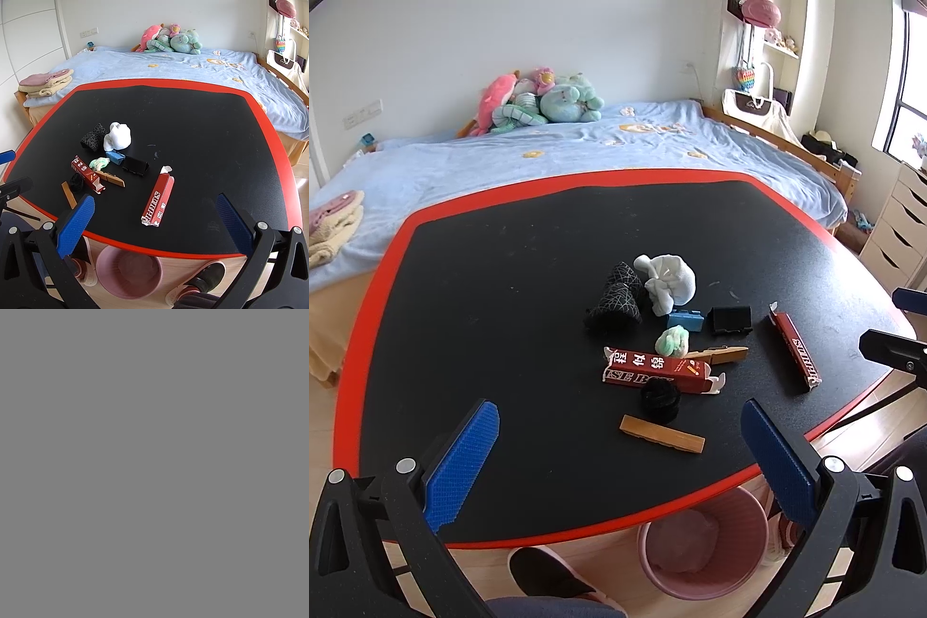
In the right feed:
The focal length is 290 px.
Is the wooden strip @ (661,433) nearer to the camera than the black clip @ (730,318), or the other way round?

The wooden strip is nearer.

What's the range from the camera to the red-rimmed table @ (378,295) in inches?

Somewhere near 10.8 inches.

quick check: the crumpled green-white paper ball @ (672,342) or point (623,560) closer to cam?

Closer: the crumpled green-white paper ball @ (672,342)

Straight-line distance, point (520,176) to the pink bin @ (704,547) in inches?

That's roughly 37.5 inches.

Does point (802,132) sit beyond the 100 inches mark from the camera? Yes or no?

no

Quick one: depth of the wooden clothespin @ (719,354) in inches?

Approximately 8.9 inches.

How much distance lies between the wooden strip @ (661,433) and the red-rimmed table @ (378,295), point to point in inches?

Straight line: 14.0 inches.

